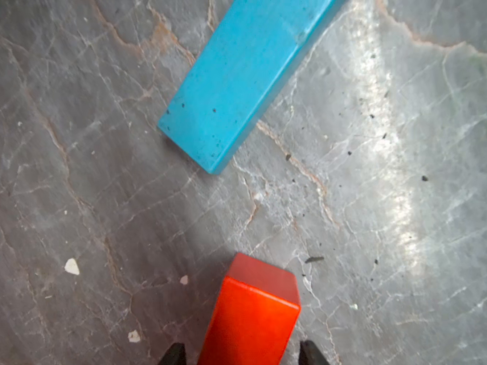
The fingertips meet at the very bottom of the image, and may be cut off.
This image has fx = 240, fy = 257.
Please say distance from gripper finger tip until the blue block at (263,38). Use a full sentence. The straight-line distance between the gripper tips and the blue block at (263,38) is 11.1 centimeters.
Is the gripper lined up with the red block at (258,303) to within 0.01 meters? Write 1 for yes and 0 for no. 0
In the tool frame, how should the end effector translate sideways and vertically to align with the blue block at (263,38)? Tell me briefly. Go 0.7 centimeters to the right and 10.2 centimeters up.
